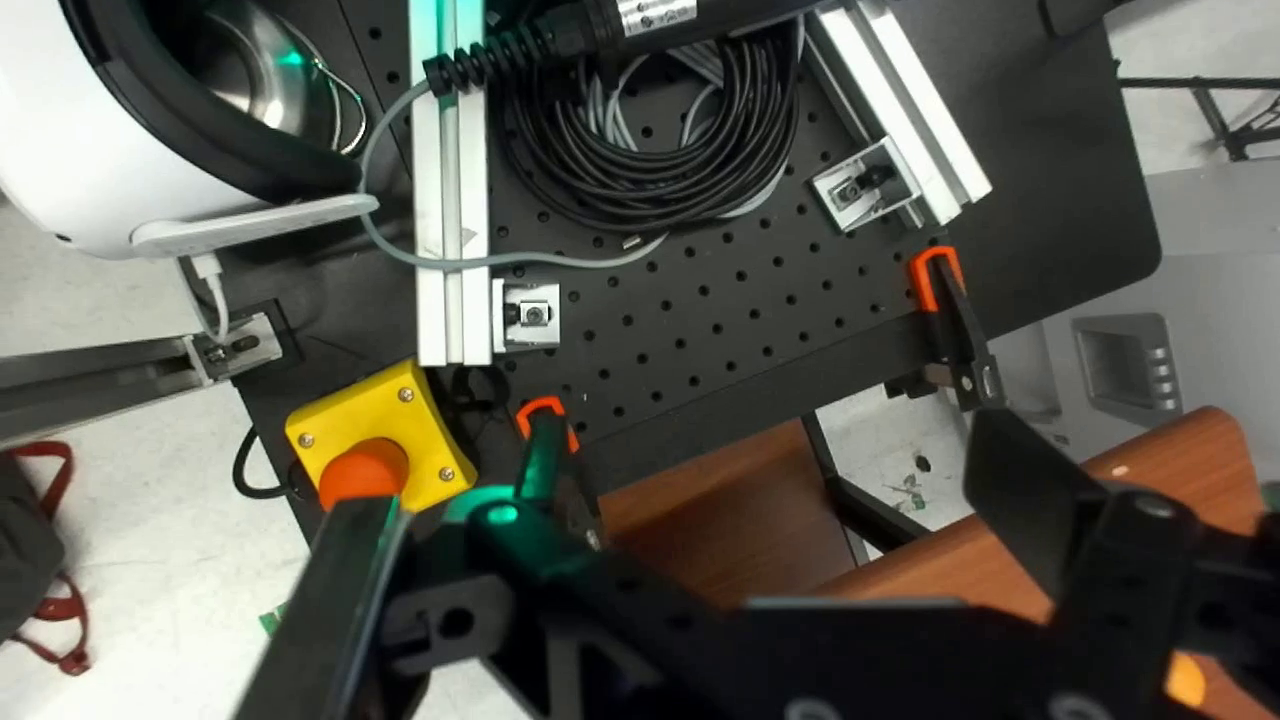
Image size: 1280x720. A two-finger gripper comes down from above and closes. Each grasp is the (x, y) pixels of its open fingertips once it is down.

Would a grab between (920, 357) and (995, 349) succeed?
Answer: Yes

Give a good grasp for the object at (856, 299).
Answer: [[920, 369], [975, 290]]

